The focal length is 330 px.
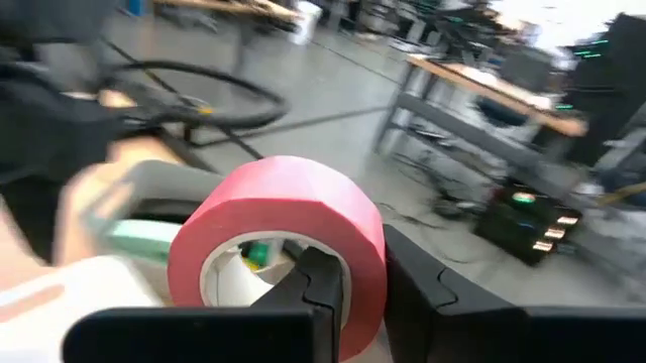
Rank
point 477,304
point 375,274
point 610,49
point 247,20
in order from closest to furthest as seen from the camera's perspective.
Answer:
1. point 477,304
2. point 375,274
3. point 610,49
4. point 247,20

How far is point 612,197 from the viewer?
7.360 feet

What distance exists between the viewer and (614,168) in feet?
7.26

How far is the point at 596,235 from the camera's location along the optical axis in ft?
8.17

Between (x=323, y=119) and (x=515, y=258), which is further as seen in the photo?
(x=323, y=119)

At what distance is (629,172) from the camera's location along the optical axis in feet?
7.12

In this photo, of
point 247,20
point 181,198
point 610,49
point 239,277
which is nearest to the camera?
point 239,277

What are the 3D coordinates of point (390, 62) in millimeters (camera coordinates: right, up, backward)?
(949, 1727, -4621)

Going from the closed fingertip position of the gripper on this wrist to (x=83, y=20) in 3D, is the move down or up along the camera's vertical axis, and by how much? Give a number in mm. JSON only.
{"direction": "up", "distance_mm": 97}

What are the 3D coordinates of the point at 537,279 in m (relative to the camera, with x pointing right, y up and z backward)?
(1.297, -0.580, -1.963)

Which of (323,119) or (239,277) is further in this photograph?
(323,119)

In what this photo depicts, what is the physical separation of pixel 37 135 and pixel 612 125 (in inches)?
108.42

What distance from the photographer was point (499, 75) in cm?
211.8

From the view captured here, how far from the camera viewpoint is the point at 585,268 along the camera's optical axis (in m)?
2.22

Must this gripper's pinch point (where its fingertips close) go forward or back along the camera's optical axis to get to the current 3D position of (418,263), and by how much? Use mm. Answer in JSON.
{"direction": "back", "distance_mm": 33}

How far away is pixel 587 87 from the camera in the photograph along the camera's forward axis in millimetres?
2036

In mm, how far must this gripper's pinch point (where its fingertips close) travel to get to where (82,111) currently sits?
170

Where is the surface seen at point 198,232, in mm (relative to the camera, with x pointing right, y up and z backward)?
(-32, -12, -83)

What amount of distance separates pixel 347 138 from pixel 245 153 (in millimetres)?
980

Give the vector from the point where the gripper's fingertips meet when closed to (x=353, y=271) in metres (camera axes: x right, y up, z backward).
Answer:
(-0.003, -0.004, 0.026)

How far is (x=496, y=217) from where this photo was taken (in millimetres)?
2120

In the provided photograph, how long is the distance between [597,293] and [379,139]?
5.998 ft

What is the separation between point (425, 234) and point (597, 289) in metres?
1.16

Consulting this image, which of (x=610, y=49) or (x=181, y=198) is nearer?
(x=181, y=198)

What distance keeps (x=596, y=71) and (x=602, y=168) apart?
2.263ft

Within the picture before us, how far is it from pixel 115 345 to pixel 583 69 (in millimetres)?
2678

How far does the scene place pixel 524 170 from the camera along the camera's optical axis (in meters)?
2.08
